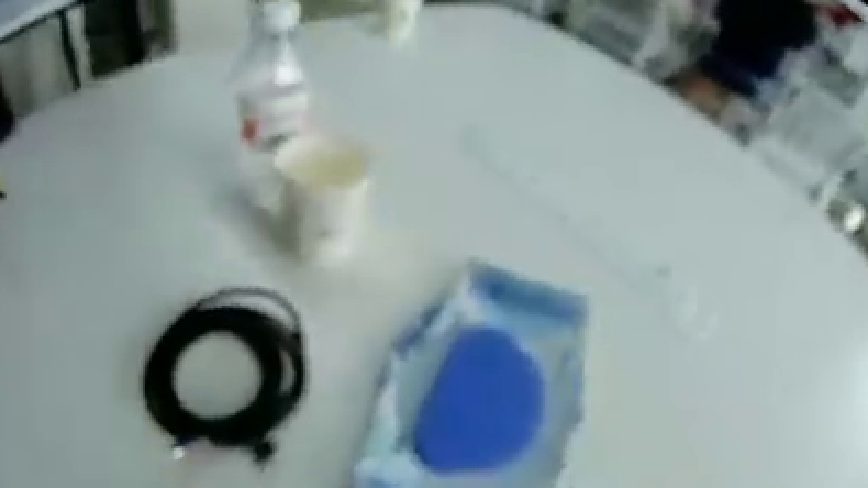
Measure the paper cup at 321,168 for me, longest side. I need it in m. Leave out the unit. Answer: 0.099
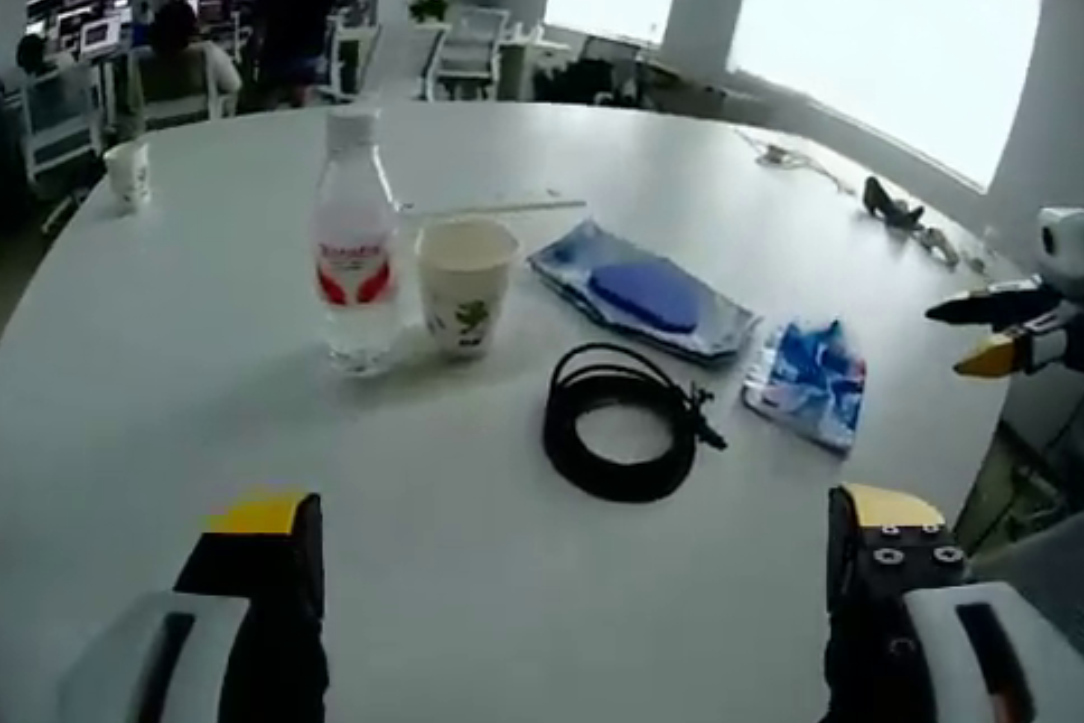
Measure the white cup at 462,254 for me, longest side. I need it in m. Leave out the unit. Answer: 0.101
